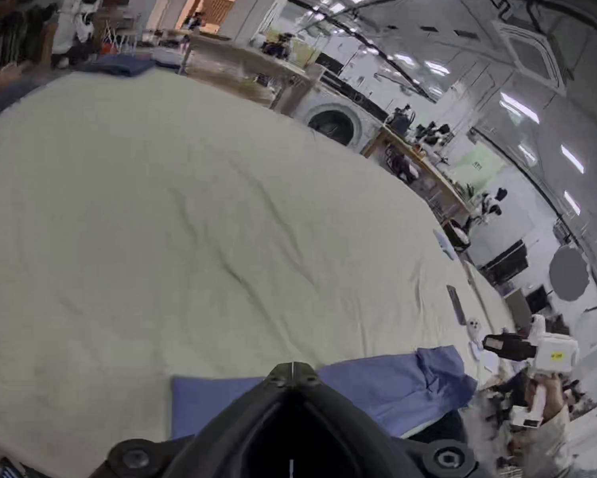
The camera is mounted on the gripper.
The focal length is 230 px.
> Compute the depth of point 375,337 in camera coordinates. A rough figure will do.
about 0.37 m
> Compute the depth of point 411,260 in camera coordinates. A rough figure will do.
about 0.67 m
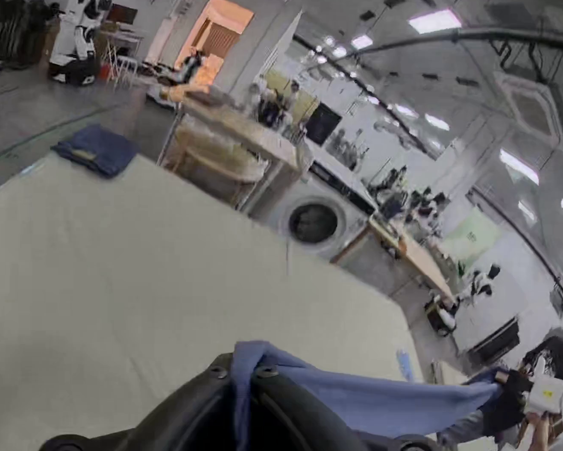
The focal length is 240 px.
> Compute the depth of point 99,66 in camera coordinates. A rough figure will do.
about 2.21 m
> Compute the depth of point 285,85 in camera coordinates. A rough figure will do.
about 6.43 m
